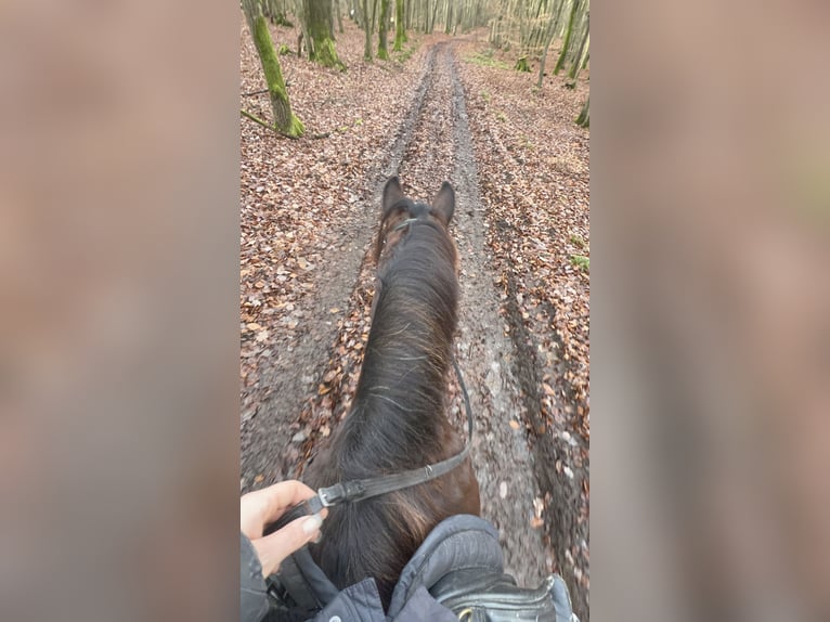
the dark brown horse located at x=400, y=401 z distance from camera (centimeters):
87.5
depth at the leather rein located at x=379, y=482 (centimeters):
77.8
